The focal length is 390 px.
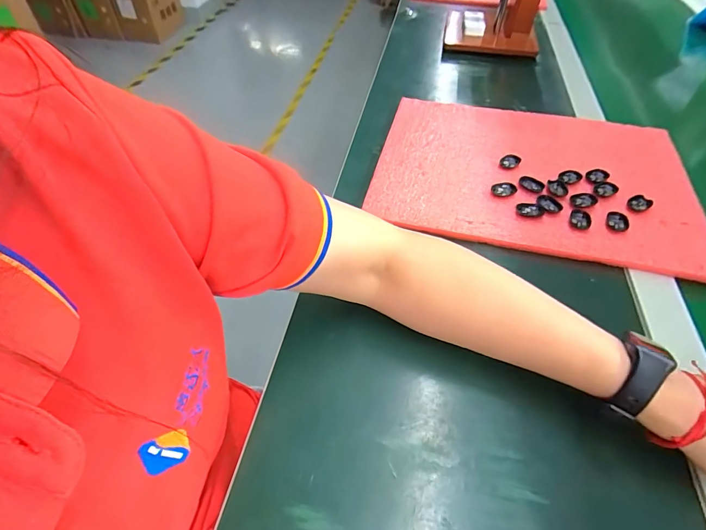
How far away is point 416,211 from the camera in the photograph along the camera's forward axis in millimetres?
417

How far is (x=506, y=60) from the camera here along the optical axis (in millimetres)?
691

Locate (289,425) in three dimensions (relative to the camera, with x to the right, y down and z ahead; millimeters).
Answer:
(-46, 115, 279)

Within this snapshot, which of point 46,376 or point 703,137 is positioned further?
point 703,137

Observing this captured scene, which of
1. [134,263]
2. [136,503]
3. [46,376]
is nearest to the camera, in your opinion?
[46,376]

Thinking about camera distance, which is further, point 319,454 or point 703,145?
point 703,145

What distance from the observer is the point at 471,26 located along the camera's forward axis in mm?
710

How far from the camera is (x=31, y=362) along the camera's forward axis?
13.7cm

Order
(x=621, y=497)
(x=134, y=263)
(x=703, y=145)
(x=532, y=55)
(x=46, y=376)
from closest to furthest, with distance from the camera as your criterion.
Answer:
(x=46, y=376), (x=134, y=263), (x=621, y=497), (x=532, y=55), (x=703, y=145)

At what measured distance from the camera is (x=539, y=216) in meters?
0.406

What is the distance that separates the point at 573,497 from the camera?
0.252 metres

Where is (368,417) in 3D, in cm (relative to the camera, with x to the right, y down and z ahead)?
(1.1, 11.0, 28.3)

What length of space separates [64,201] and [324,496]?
22.2 centimetres

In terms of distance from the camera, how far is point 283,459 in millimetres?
265

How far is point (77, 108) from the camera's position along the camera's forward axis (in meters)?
0.162

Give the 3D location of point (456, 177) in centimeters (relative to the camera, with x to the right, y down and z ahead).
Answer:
(12.0, -10.2, 45.3)

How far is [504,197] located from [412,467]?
294mm

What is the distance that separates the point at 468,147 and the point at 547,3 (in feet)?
1.883

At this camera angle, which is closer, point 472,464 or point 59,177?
point 59,177

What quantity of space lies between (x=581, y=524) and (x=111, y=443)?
0.274 meters

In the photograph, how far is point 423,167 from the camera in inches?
18.13

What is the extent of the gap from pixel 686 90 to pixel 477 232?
971mm

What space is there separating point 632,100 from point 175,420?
1.336 meters
